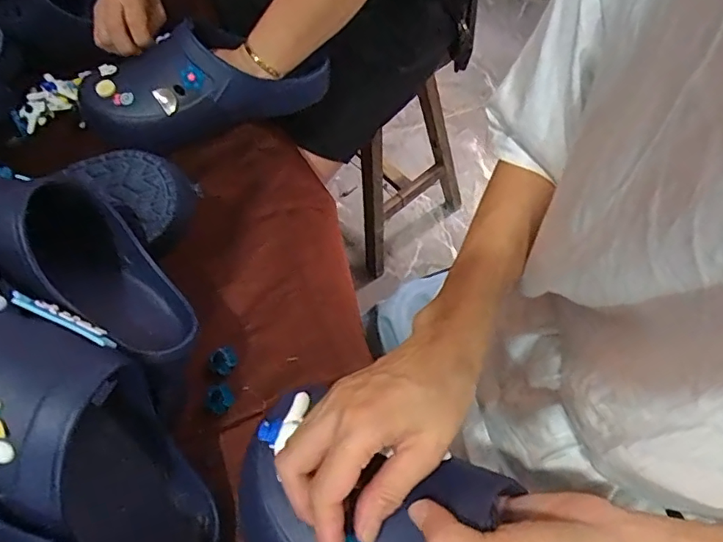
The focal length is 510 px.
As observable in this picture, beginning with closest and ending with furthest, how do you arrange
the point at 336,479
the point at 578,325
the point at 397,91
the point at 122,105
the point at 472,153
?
the point at 336,479 → the point at 578,325 → the point at 122,105 → the point at 397,91 → the point at 472,153

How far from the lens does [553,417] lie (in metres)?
0.41

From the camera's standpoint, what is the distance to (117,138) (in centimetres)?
57.4

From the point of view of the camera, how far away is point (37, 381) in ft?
0.91

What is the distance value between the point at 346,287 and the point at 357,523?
0.841ft

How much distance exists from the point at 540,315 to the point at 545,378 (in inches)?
2.02

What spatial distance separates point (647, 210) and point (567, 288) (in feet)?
0.32

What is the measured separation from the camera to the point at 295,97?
0.62 metres

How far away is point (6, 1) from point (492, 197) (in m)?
0.73

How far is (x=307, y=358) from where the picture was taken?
45.8 centimetres

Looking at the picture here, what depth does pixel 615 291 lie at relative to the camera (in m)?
0.28

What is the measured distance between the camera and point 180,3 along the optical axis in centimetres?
95.6

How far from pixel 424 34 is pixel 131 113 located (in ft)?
1.38

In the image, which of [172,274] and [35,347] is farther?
[172,274]

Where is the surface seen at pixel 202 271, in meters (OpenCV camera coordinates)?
(-0.154, 0.000, 0.489)

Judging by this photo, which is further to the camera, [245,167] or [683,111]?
[245,167]

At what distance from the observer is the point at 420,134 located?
1468 millimetres

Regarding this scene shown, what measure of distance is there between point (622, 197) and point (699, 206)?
0.171ft

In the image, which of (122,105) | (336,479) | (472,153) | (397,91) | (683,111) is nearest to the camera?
(683,111)

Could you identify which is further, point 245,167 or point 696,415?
point 245,167

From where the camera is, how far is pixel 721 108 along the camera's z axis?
197 mm

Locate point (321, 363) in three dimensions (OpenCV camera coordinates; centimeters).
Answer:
(-3.6, 8.2, 45.8)

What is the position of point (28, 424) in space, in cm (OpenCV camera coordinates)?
(-17.6, 8.1, 26.7)
